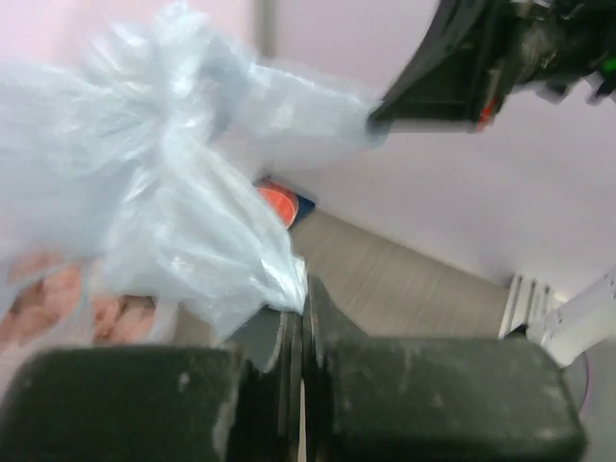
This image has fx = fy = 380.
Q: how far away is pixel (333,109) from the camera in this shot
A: Approx. 307 mm
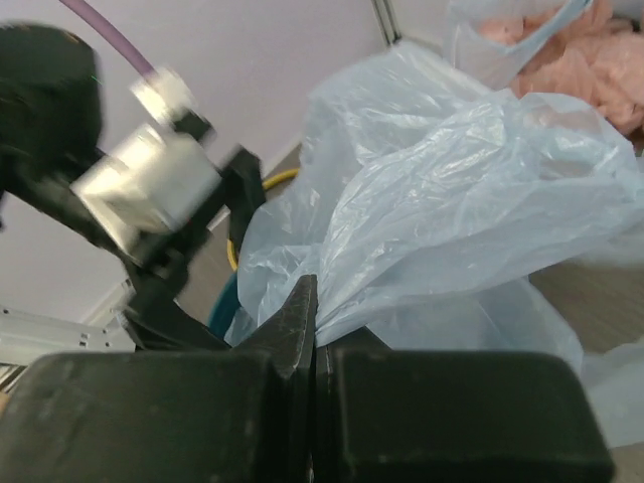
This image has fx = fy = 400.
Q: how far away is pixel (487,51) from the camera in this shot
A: Approx. 352 mm
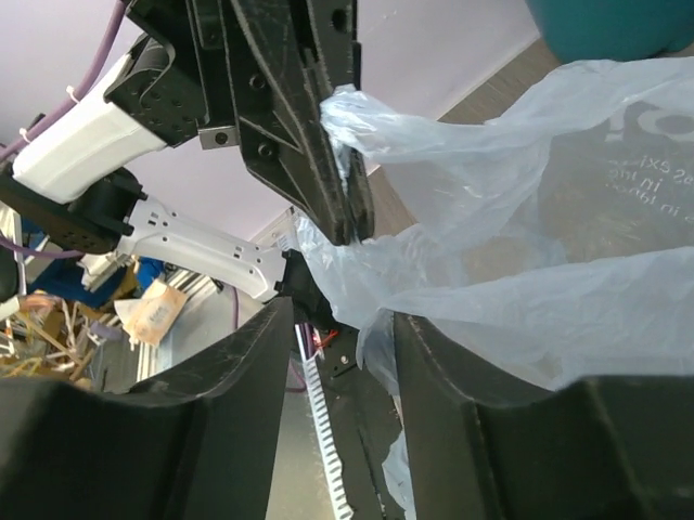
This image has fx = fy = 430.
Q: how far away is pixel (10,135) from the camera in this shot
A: Approx. 731 mm
